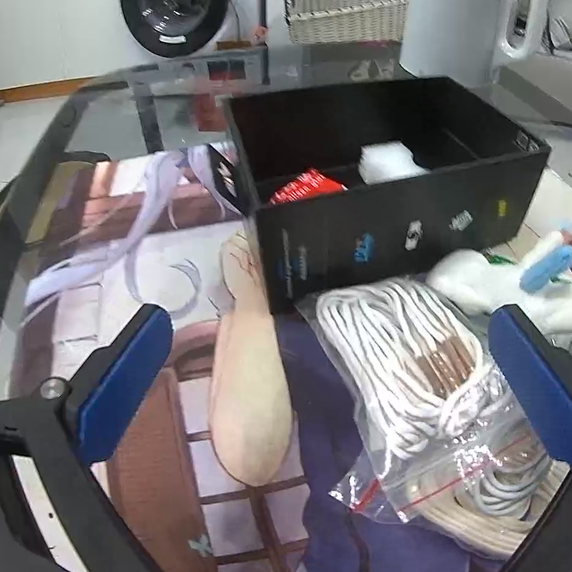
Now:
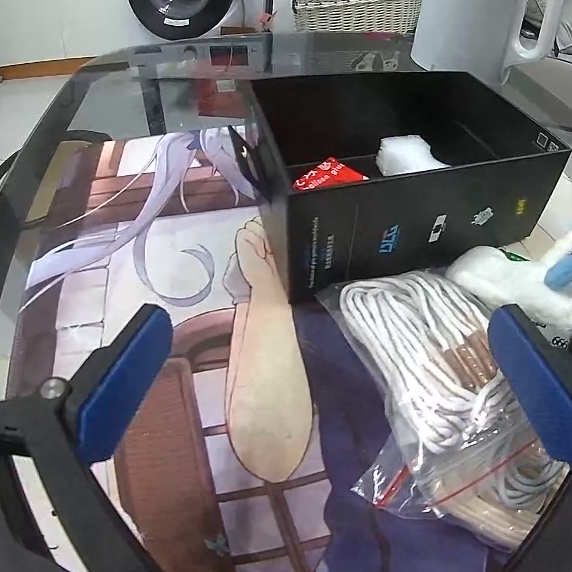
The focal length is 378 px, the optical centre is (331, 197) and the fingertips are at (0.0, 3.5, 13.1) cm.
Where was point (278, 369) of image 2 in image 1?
[260, 377]
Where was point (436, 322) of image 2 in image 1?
[410, 328]
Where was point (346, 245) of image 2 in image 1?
[322, 255]
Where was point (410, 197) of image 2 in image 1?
[385, 205]
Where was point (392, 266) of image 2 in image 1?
[370, 274]
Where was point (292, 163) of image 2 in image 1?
[270, 177]
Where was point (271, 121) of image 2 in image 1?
[246, 139]
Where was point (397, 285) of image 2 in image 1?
[373, 293]
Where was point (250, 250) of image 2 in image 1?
[235, 263]
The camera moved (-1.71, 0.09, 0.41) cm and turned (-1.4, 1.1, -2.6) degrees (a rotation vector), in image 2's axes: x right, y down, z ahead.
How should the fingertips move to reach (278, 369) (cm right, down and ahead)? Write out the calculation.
Same point in image 1: (260, 377)
Lens distortion: too large to triangulate
Estimated depth ≈ 16.4 cm
Right of the camera ≈ -2.5 cm
Down from the camera ≈ 8.1 cm
From the fingertips = (right, down, depth) - fingertips = (-2.5, 8.1, 16.4) - (0.0, 3.5, 13.1) = (-2.5, 4.6, 3.3) cm
Would closing now pinch that exact spot? no
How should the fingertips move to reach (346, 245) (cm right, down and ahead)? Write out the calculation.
Same point in image 1: (322, 255)
Lens distortion: small
With the camera's turn undone = (322, 255) rotated by (1.4, -1.1, 2.6) degrees = (312, 245)
Parallax in x = 312 - 346 = -34 px
Pixels from centre = 312 - 331 = -19 px
Depth = (focal length × move right - pixels from centre × move ahead) / parallax = (378 × (-1.71) - (-19) × 0.41) / (-34) = (-646.38 - (-7.79)) / (-34) = -638.59 / (-34) = 18.8 cm
Right of the camera = (x - centre x) × depth / focal length = (346 - 331) × 18.8 / 378 = 0.7 cm
Down from the camera = (y - centre y) × depth / focal length = (245 - 197) × 18.8 / 378 = 2.4 cm
From the fingertips = (right, down, depth) - fingertips = (0.7, 2.4, 18.8) - (0.0, 3.5, 13.1) = (0.7, -1.1, 5.7) cm
Would closing now pinch that exact spot? no
